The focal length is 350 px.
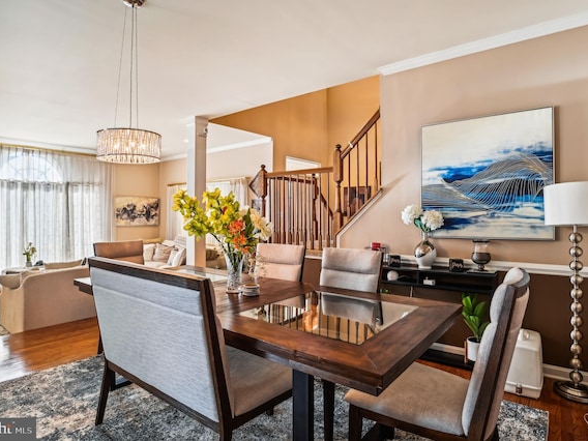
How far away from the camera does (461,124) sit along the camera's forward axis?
3013 millimetres

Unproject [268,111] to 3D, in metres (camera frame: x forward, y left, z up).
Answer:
(5.89, 0.43, 1.84)

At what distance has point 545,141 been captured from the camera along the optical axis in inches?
105

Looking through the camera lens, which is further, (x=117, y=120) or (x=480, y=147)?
(x=117, y=120)

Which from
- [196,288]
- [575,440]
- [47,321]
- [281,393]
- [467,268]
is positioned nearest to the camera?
[196,288]

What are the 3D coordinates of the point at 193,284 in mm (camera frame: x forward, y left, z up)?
(1252, 360, -227)

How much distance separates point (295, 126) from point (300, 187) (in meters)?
2.20

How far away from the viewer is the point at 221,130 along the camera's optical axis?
18.1 ft

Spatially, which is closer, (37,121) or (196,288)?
(196,288)

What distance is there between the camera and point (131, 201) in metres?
7.84

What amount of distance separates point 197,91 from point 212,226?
2.48 meters

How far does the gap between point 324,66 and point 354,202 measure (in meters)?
2.26

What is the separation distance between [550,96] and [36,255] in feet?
25.4

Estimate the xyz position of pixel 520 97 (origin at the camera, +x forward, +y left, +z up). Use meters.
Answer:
(2.79, -1.81, 0.98)

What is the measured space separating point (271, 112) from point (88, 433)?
5046 mm

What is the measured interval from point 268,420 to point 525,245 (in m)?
2.33

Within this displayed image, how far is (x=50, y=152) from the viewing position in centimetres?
663

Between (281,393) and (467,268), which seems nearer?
(281,393)

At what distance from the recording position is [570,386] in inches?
95.8

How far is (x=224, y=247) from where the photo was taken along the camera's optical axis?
6.89 ft

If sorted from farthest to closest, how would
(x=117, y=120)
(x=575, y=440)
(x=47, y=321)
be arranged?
(x=117, y=120)
(x=47, y=321)
(x=575, y=440)

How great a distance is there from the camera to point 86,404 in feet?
7.61

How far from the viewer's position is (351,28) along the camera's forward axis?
2644 mm
